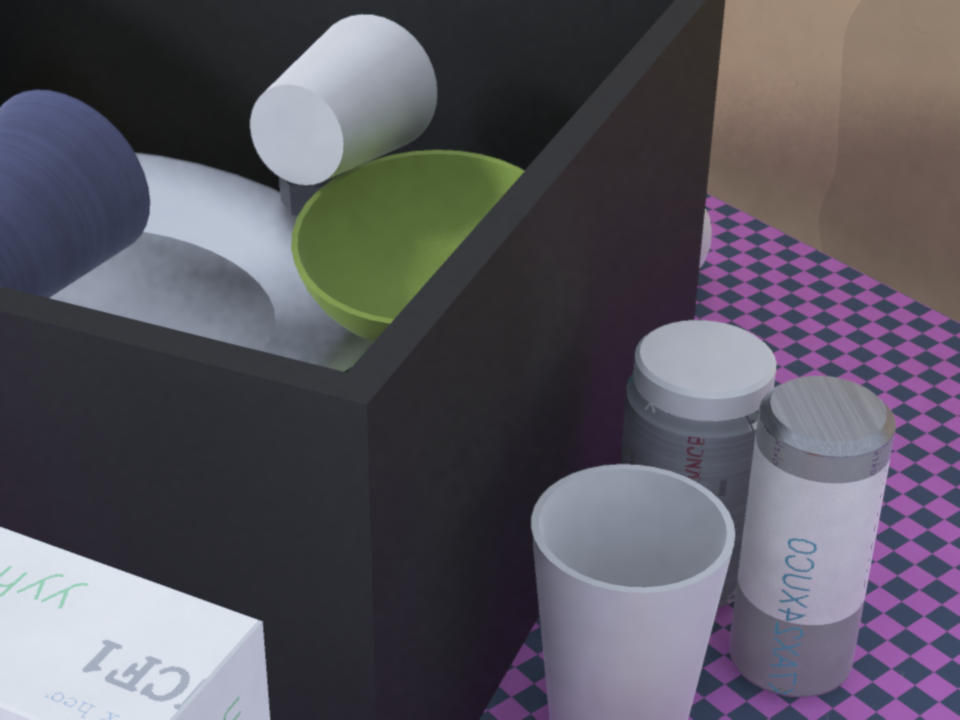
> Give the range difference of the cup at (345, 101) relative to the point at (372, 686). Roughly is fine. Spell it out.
Twenty centimetres
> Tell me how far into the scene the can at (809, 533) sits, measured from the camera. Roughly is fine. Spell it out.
Sixty-six centimetres
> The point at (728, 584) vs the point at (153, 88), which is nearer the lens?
The point at (728, 584)
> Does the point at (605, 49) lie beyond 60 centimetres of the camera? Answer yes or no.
Yes
